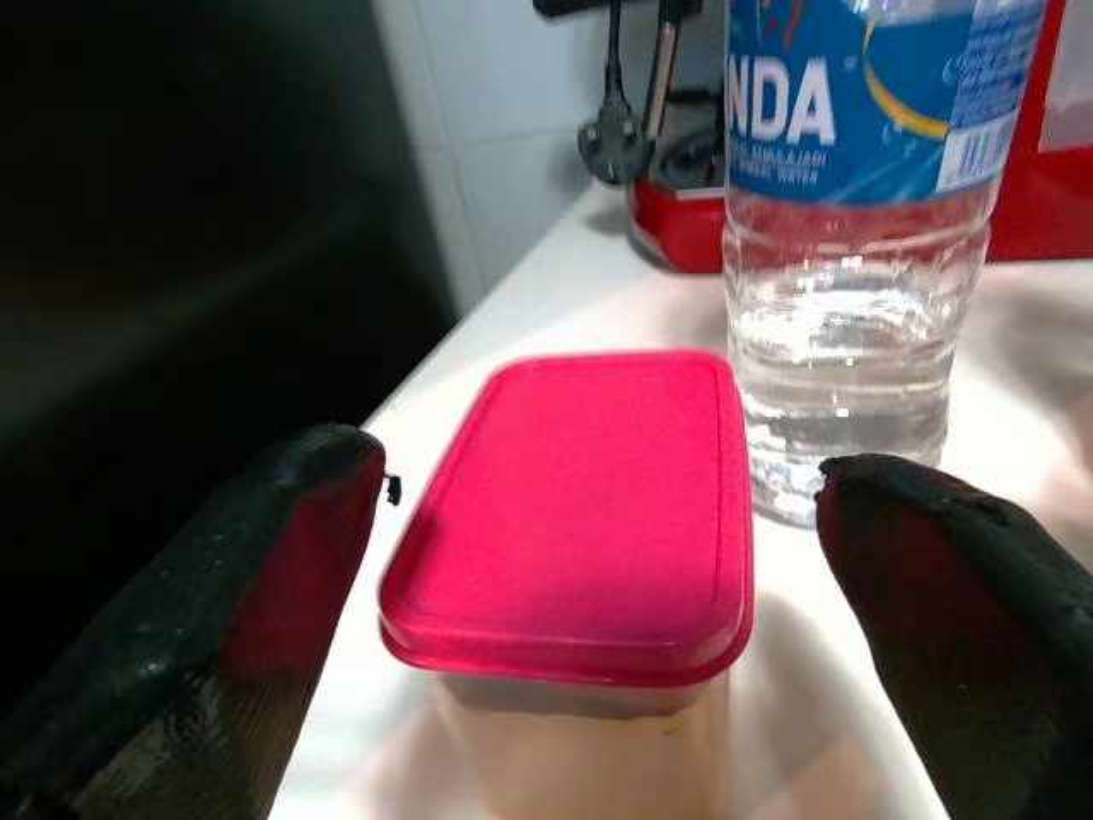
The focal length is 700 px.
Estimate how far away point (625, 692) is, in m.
0.102
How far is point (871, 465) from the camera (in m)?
0.090
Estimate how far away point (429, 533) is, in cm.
12.5
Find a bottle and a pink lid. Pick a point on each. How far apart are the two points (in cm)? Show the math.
Bottle: at (871, 110), depth ≈ 12.6 cm
Pink lid: at (574, 547), depth ≈ 11.5 cm
Offset in the image plane ≈ 9.5 cm
Depth offset = 12.6 - 11.5 = 1.1 cm
Total distance = √(offset in the image plane² + depth offset²) = √(9.5² + 1.1²) = 9.6 cm
